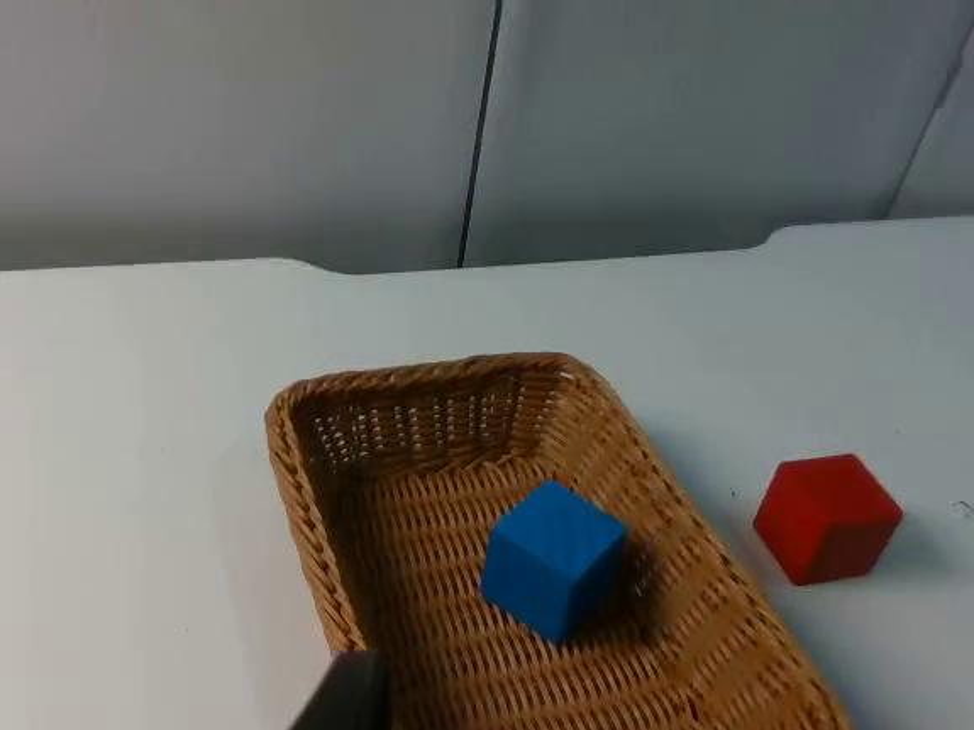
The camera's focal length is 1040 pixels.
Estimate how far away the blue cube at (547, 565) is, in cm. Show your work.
Physical size ≈ 6.8 cm
Edge pixels: (514, 618), (586, 503)
Size in the image = sqrt((586 - 514)^2 + (618 - 503)^2) = 136 px
Depth = focal length * physical size / size in the image = 1040 * 6.8 / 136 = 52.0 cm
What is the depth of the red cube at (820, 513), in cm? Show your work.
Physical size ≈ 7.5 cm
Edge pixels: (780, 466), (868, 569)
Size in the image = sqrt((868 - 780)^2 + (569 - 466)^2) = 135 px
Depth = focal length * physical size / size in the image = 1040 * 7.5 / 135 = 57.8 cm
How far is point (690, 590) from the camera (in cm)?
51.2
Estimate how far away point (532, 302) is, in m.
0.775
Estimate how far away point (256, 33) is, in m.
0.713
